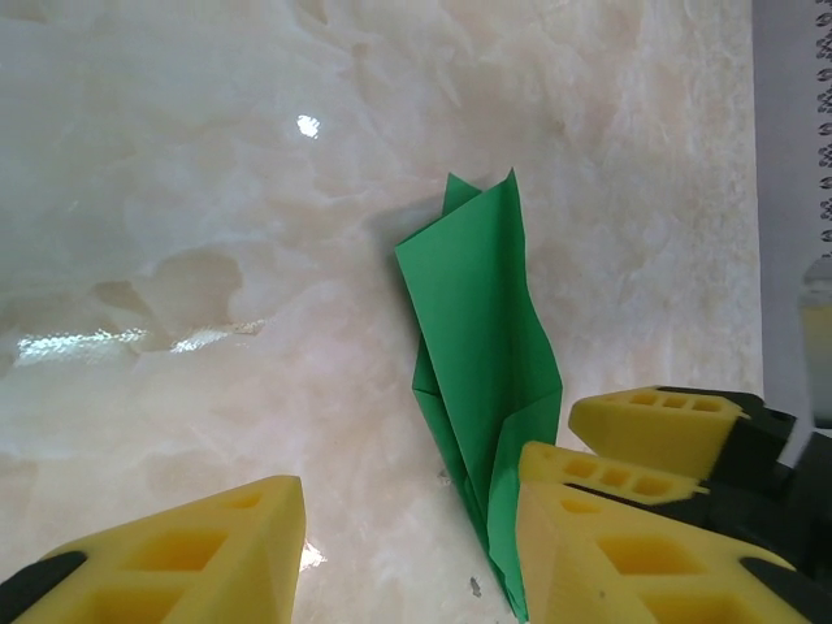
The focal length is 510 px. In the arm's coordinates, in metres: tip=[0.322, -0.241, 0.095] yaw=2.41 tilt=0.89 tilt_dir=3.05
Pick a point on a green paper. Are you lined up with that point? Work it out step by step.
Green paper: at (486, 377)
Where the gripper would land if lowered straight down: (216, 435)
Offset right in the image ≈ 0.119 m
Offset up in the image ≈ 0.011 m
Image right, in the arm's axes = (cos(yaw), sin(yaw)) = (cos(2.41), sin(2.41)) = (-0.744, 0.668)
Image up, in the arm's axes = (-sin(yaw), cos(yaw)) = (-0.668, -0.744)
Move = offset right × image right + offset up × image up = 0.119 × (-0.744, 0.668) + 0.011 × (-0.668, -0.744) = (-0.096, 0.071) m
Goal = tip + move = (0.322, -0.241) + (-0.096, 0.071) = (0.226, -0.170) m
Length of the move = √((-0.096)² + 0.071²) = 0.119 m
Lined up (within 0.02 m)? 0.119 ≥ 0.02, so no
